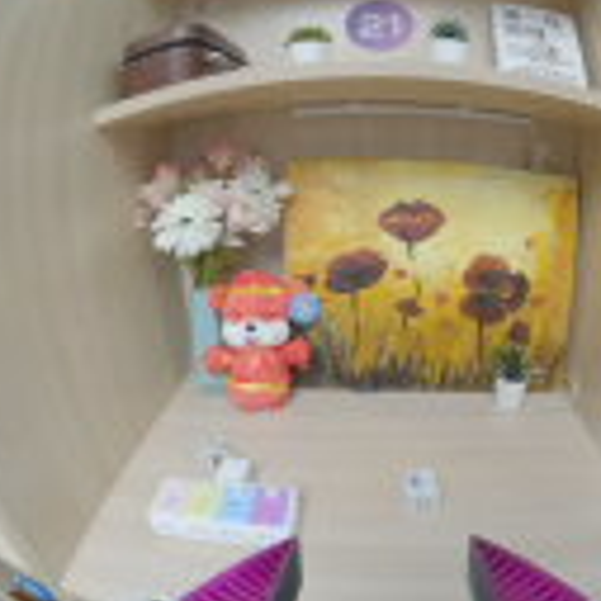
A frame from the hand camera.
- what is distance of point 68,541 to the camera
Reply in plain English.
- It's 40.6 centimetres away.
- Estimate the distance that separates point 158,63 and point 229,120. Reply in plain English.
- My estimate is 26.2 centimetres.
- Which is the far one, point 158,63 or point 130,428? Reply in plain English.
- It's point 130,428.
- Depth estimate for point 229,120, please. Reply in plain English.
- Its depth is about 71.8 centimetres.
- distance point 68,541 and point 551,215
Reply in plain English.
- Approximately 88.1 centimetres.
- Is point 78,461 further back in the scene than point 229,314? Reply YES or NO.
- NO
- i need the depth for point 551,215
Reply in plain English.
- Looks like 60.1 centimetres.
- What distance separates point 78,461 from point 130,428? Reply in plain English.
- It's about 14.2 centimetres.
